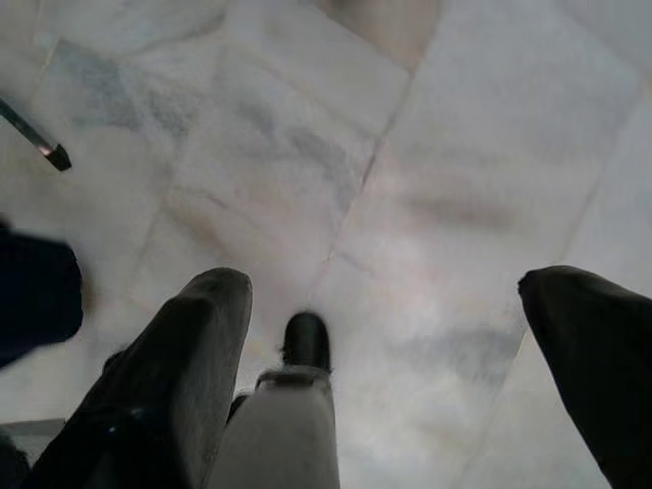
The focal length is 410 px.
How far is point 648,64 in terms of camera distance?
2.063 feet

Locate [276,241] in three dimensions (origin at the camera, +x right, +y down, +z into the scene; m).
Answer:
(-0.078, 0.005, 0.654)

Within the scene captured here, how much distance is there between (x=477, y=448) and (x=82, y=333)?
0.667m

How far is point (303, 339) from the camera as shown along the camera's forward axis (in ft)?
2.050

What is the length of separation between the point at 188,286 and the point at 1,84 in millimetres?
810

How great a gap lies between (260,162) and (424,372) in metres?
0.420

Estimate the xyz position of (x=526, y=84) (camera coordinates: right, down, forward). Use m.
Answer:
(0.312, -0.241, 0.635)

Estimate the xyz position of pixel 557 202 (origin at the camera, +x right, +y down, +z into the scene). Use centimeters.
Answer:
(36.3, -5.7, 63.8)

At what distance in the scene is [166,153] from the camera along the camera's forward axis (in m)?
0.660

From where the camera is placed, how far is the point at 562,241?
0.639 metres

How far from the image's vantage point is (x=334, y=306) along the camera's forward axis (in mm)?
651

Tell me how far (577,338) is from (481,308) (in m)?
0.601

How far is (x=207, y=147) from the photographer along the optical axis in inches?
25.82

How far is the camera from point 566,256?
640 millimetres

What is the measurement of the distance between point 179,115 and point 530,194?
0.569 m

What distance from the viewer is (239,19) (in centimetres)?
64.9

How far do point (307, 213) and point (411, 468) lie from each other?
43.7 cm

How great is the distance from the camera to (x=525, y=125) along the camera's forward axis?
2.088 ft
